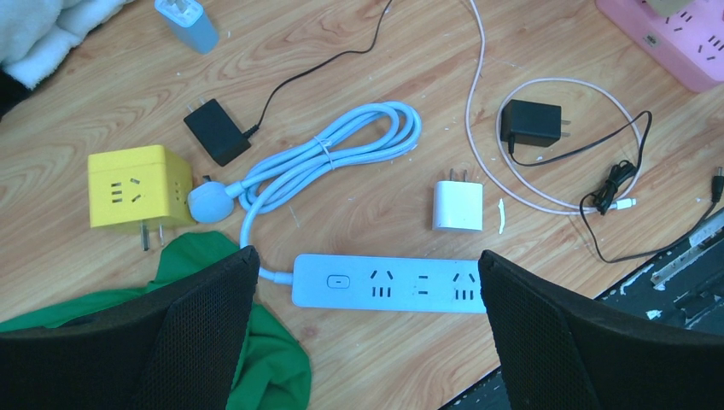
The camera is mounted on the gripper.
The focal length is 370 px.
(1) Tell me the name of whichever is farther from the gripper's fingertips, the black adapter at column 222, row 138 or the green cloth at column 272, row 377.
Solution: The black adapter
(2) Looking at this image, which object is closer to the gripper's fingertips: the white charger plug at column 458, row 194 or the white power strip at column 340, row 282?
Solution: The white power strip
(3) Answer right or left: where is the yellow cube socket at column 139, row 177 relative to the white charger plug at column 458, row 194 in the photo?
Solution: Left
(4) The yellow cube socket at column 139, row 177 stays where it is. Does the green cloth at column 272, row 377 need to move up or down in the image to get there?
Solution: Up
